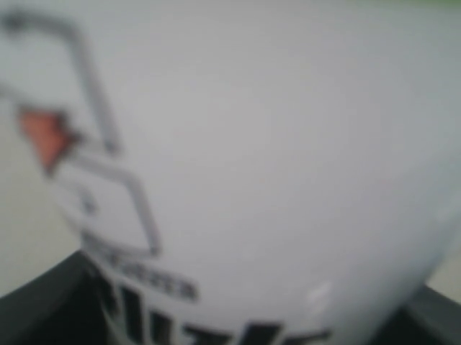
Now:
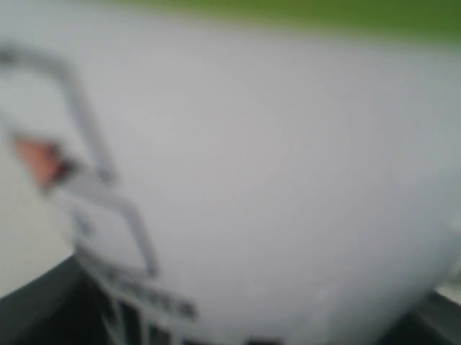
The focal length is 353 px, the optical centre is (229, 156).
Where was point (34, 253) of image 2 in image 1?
[24, 258]
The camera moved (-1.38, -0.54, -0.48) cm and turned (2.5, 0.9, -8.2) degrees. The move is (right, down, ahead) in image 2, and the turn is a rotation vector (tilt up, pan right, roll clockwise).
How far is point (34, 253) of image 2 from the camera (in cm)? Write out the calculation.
In image 1: (24, 258)
Lens distortion: small
With the camera's turn undone = (24, 258) rotated by (-2.5, -0.9, 8.2) degrees = (0, 244)
Disparity in x = 0 - 34 = -34 px
Pixels from centre = 0 - 229 = -229 px
Depth = (focal length × move right - pixels from centre × move ahead) / disparity = (353 × (-1.38) - (-229) × (-0.48)) / (-34) = (-487.14 - 109.92) / (-34) = -597.06 / (-34) = 17.6 cm
